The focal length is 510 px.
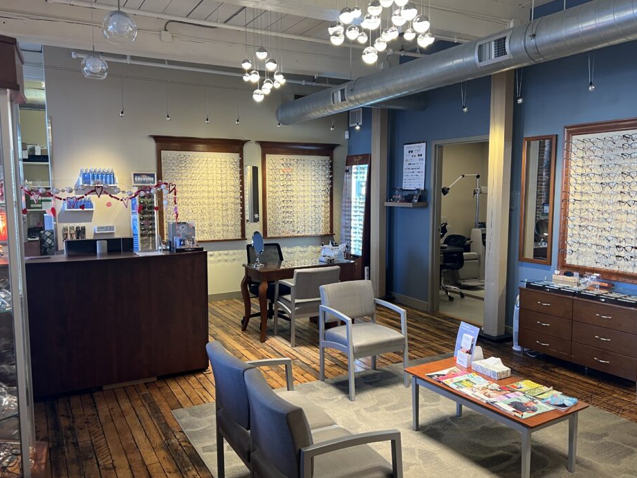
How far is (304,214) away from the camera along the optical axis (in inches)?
341

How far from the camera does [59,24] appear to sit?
503cm

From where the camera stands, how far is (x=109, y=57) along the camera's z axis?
635 cm

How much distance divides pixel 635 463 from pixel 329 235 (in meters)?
6.26

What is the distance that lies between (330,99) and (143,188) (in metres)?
2.67

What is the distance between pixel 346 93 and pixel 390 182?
82.1 inches

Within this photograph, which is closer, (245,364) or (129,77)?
(245,364)

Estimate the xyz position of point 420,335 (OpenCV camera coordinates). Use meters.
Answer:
(1.21, 1.14, 5.98)

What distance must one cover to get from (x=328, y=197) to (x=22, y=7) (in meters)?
5.21

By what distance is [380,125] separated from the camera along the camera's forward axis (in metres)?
7.57

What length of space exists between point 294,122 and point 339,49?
1560mm

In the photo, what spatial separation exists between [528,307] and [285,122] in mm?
4686

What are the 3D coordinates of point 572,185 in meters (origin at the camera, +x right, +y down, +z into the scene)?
(2.55, -0.53, 5.06)

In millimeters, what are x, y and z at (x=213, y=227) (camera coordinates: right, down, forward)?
(-1632, -171, 7908)

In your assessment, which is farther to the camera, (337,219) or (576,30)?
(337,219)

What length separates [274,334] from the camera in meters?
6.01

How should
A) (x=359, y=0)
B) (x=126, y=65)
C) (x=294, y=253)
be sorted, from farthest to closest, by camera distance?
(x=294, y=253), (x=126, y=65), (x=359, y=0)

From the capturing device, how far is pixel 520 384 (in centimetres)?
335

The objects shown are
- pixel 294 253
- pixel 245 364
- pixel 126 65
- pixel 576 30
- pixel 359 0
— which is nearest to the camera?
pixel 245 364

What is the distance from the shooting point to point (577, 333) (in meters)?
4.60

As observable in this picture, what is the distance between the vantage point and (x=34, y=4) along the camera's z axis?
4906 millimetres

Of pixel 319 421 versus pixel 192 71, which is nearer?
pixel 319 421

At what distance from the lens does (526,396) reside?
3.14m
